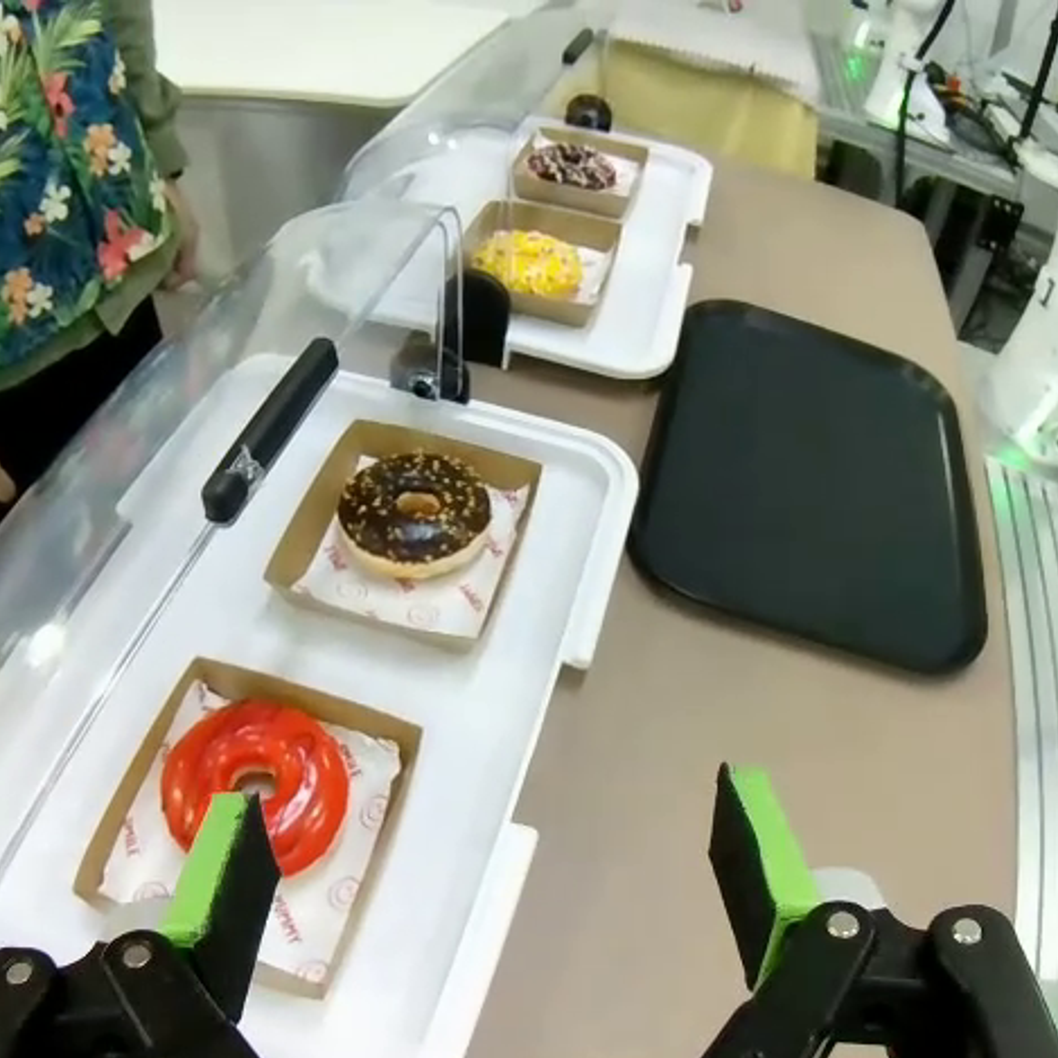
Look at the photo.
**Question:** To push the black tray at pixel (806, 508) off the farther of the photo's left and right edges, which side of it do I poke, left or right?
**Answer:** right

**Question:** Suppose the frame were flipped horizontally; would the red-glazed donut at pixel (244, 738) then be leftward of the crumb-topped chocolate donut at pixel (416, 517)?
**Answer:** no

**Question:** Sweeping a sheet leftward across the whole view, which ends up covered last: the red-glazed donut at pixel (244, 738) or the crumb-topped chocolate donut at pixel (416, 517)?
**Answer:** the red-glazed donut

